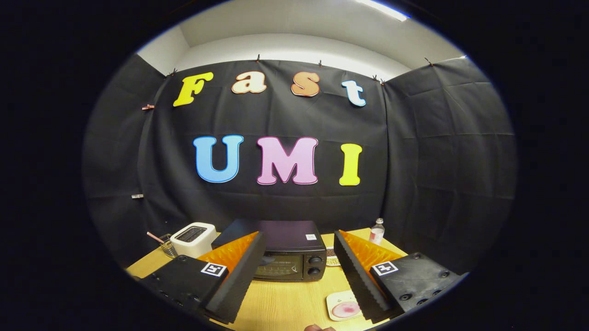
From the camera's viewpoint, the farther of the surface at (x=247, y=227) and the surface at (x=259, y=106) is the surface at (x=259, y=106).
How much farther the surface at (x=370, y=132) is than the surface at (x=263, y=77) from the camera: 6.9 in.
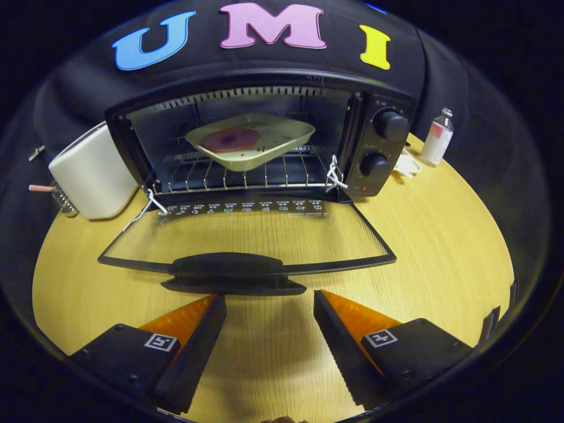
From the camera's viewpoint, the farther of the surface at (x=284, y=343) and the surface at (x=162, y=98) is the surface at (x=284, y=343).
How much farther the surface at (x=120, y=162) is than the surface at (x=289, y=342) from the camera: 2.7 in.
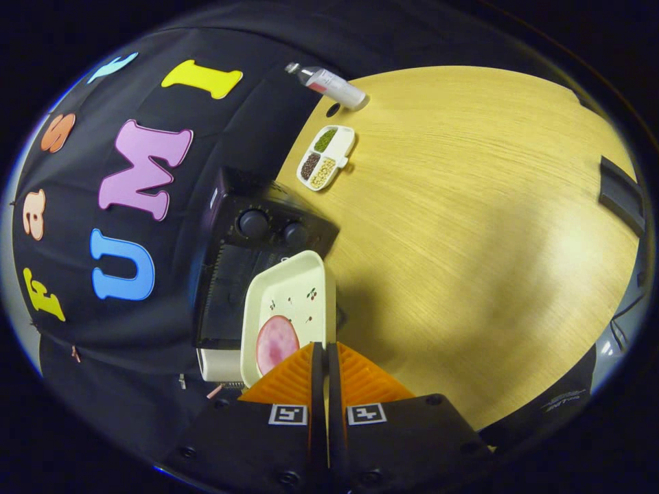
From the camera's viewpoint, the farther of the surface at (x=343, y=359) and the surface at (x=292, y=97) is the surface at (x=292, y=97).
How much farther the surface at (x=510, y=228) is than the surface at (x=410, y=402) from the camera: 4.2 in.
